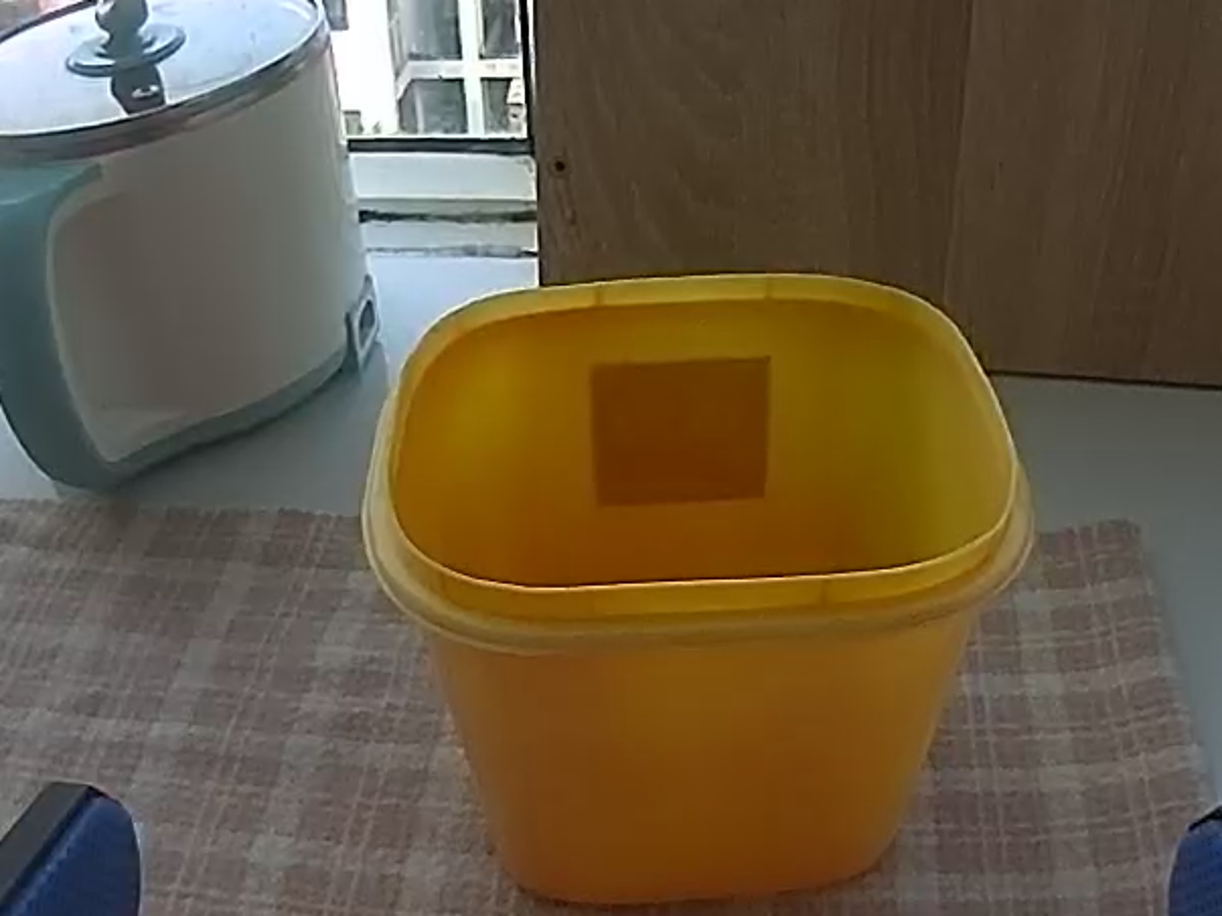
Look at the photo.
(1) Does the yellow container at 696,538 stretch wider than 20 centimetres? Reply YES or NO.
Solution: NO
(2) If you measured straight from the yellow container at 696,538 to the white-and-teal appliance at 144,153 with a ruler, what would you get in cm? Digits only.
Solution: 23
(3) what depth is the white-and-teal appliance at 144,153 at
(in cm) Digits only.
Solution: 41
